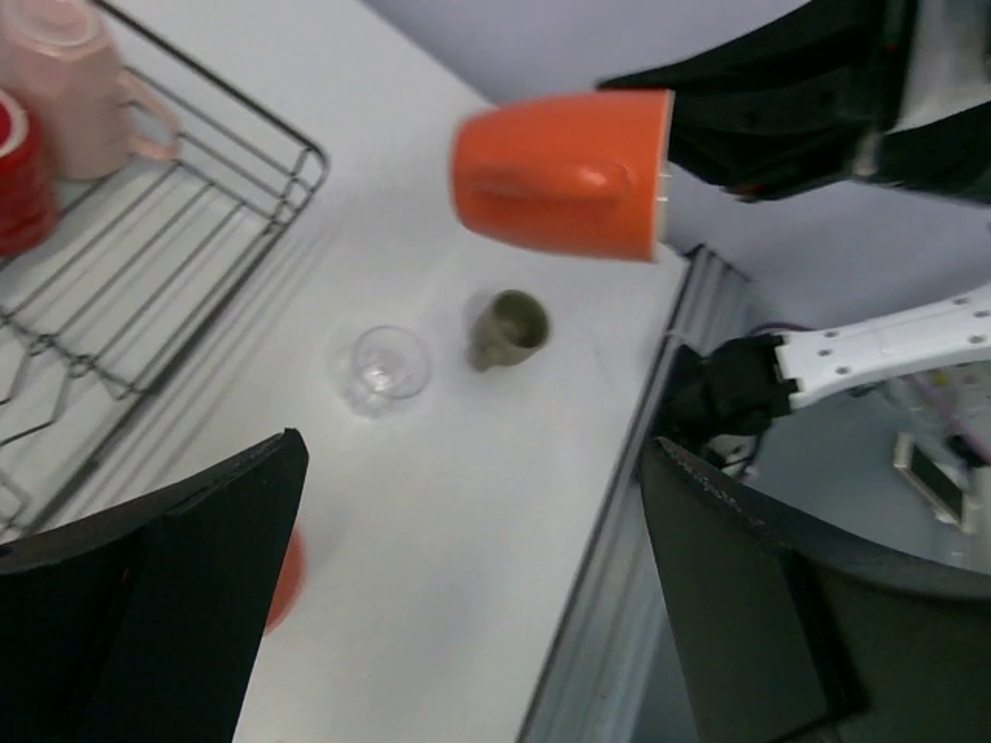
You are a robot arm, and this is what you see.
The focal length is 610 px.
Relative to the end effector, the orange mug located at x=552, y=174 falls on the right.
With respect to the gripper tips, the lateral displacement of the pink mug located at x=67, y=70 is 27.6 centimetres to the left.
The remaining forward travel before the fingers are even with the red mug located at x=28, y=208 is 26.2 centimetres.
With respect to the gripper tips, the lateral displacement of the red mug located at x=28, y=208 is 31.4 centimetres to the left.
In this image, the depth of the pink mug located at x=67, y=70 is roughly 39.0 centimetres.
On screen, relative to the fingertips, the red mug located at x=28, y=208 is higher.
